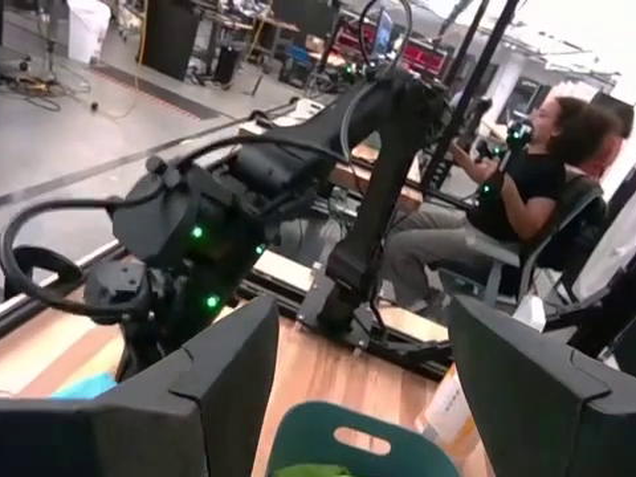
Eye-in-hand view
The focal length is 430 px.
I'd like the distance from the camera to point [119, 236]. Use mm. 314 millimeters
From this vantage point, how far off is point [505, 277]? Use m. 1.914 meters
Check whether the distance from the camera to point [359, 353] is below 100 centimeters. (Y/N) Y
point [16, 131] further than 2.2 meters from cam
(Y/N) Y
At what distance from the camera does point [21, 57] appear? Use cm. 396.0 centimeters
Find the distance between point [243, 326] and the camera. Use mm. 84 millimeters
